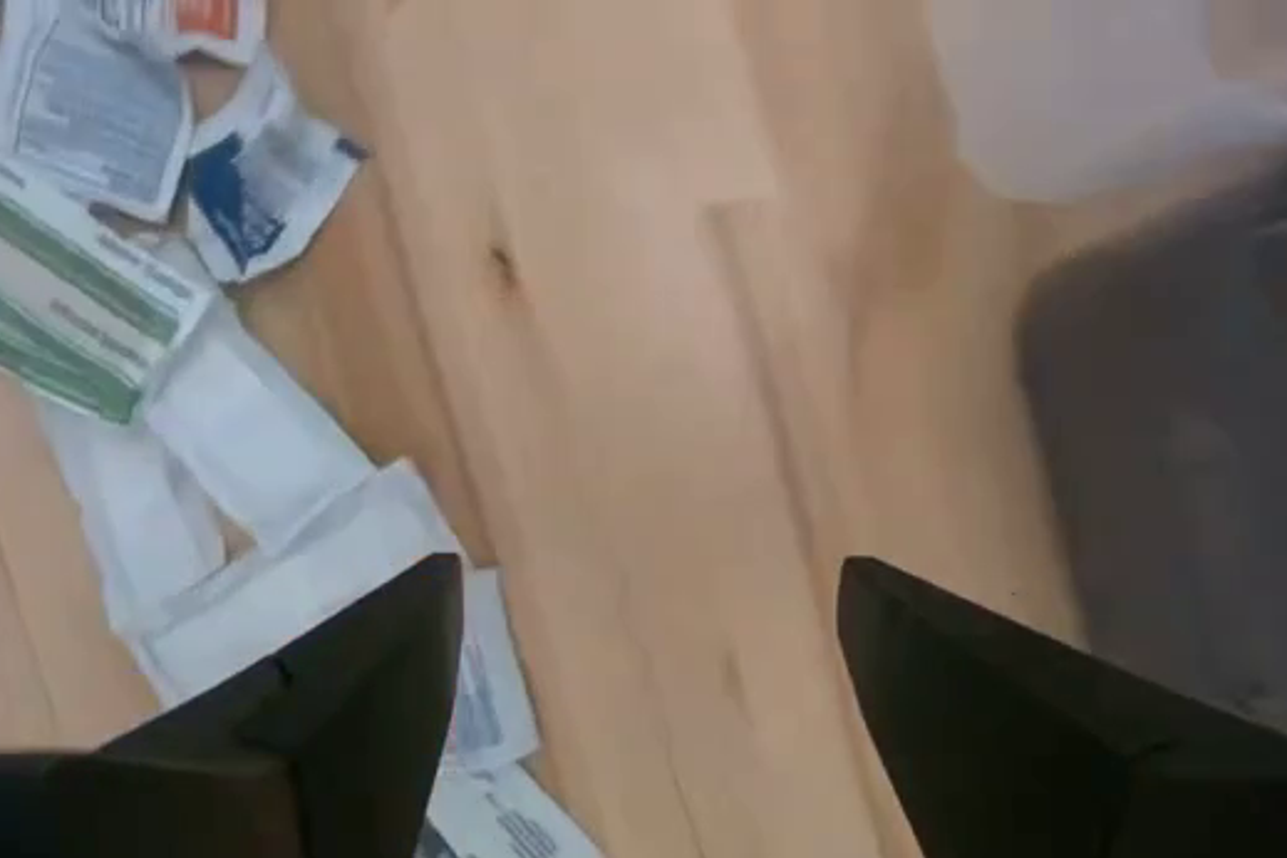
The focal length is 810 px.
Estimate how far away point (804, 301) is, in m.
0.201
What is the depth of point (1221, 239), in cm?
20.0
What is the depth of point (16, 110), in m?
0.192
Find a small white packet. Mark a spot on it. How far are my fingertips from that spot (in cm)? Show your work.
Where the fingertips would meet: pixel (652, 587), depth ~ 10.9 cm
Small white packet: pixel (274, 162), depth ~ 19.8 cm
Forward = object depth - fingertip depth = 19.8 - 10.9 = 8.9 cm
Right of the fingertips ~ -8.5 cm
Down from the fingertips ~ -9.0 cm
Total distance = sqrt(forward**2 + right**2 + down**2) = sqrt(8.9**2 + (-8.5)**2 + (-9.0)**2) = 15.2 cm
